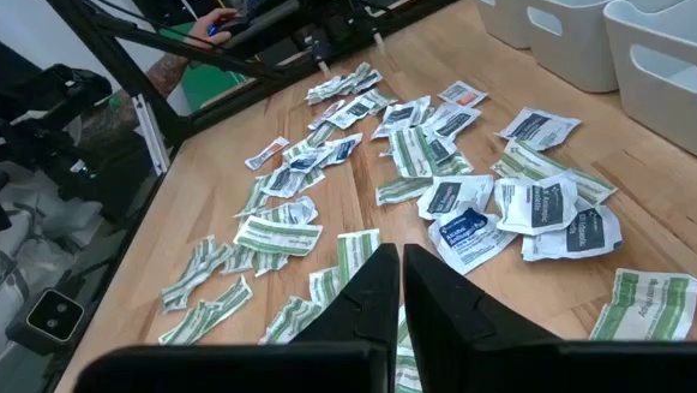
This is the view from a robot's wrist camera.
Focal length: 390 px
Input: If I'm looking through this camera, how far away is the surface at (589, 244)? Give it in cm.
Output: Around 22.0 cm.
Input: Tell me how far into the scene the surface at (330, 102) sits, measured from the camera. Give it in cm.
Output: Around 56.9 cm.
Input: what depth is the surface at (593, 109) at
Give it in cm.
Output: Around 30.8 cm.
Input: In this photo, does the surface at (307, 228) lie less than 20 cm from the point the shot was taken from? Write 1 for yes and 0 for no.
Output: 0
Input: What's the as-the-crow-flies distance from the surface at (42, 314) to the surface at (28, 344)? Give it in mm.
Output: Around 28 mm.
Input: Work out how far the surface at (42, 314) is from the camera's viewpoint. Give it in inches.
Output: Around 15.4 in.
